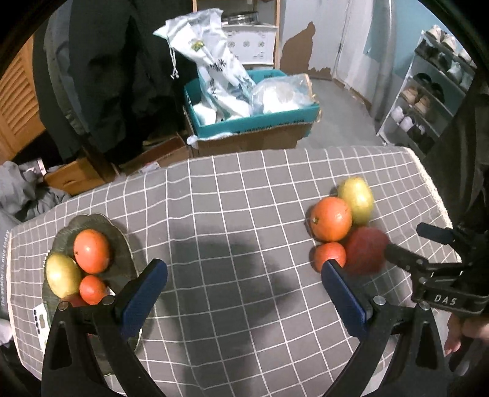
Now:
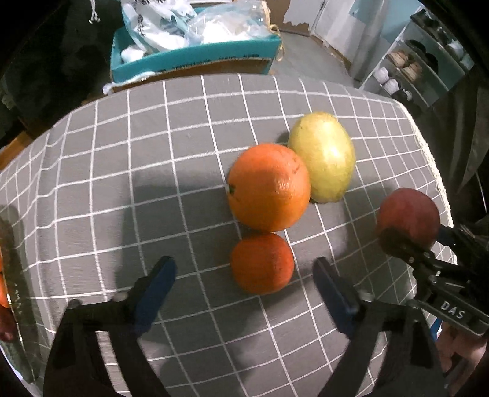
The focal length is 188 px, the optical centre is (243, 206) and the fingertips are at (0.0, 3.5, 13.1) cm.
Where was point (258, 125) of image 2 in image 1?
[319, 183]
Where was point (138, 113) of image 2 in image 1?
[247, 171]
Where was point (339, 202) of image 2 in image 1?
[366, 227]
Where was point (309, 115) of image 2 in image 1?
[349, 179]
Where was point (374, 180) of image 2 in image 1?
[388, 212]
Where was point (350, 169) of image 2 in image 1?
[371, 207]
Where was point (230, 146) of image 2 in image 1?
[306, 197]
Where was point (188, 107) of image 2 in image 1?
[279, 170]
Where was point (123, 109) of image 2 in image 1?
[235, 167]
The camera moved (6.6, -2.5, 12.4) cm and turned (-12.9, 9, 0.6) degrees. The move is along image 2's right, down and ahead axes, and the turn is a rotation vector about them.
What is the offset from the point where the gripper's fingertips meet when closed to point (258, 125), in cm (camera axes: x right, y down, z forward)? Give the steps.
Same point in image 1: (319, 183)
Lens distortion: too large to triangulate
Depth by eye ≈ 17.9 cm
Right of the camera ≈ 1.6 cm
Down from the camera ≈ -8.2 cm
Offset = (right, down, depth) − fingertips = (1.6, -8.2, 17.9) − (0.0, 3.5, 13.1) = (1.6, -11.7, 4.8) cm
Between the fingers? no
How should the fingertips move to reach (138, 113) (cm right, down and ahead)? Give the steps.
Same point in image 1: (247, 171)
Lens distortion: too large to triangulate
Depth by eye ≈ 15.0 cm
Right of the camera ≈ -10.5 cm
Down from the camera ≈ -9.3 cm
Offset = (right, down, depth) − fingertips = (-10.5, -9.3, 15.0) − (0.0, 3.5, 13.1) = (-10.5, -12.8, 1.9) cm
Between the fingers? no
